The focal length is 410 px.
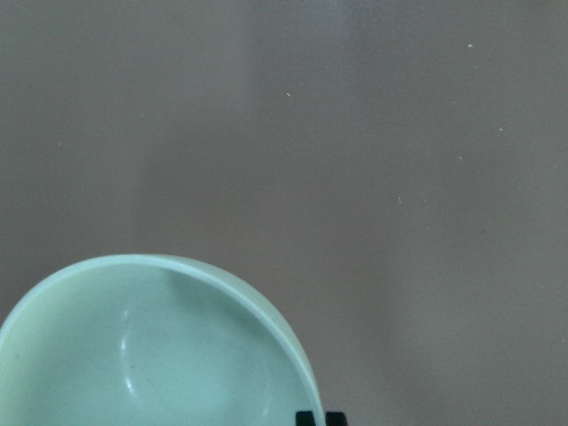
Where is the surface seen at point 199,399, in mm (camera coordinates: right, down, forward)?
(-44, 96, 209)

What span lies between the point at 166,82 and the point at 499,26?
0.836ft

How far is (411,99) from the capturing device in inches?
11.97

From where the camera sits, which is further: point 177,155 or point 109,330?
point 177,155

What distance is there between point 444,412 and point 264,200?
0.211 meters

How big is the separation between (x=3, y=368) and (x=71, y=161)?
0.684ft

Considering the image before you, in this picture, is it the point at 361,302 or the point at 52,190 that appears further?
the point at 52,190

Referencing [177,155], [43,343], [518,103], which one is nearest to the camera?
[43,343]

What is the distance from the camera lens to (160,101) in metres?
0.336

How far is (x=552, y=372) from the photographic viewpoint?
29.5cm

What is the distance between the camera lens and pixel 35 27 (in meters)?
0.352

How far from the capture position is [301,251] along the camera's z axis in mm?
322

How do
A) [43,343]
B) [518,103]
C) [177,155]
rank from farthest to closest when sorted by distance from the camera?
[177,155], [518,103], [43,343]

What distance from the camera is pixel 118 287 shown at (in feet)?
0.669

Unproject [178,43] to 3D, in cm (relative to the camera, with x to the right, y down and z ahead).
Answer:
(-8.6, -13.6, 33.2)

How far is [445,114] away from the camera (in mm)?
301

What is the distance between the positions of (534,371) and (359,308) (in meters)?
0.132

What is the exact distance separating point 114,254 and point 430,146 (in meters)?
0.270

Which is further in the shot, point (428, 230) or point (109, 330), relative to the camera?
point (428, 230)

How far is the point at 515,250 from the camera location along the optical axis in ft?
0.972

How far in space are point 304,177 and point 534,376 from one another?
22.3 centimetres

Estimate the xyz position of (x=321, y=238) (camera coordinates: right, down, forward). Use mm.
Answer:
(28, 21, 319)

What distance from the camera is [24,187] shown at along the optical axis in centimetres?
35.9
